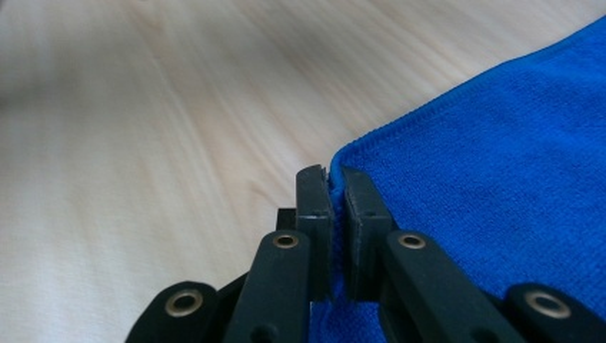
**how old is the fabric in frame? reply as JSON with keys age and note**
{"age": null, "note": "can't tell the age from a photo"}

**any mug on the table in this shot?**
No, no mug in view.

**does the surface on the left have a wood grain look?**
Yes, it has a light wood grain pattern.

**In this picture, how far from the camera is the blue cloth located at (500, 165)?**
Roughly 138 millimetres

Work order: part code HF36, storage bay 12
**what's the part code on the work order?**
The part code is HF36.

**What's the camera depth reading for the point at (443, 189)?**
Roughly 131 millimetres

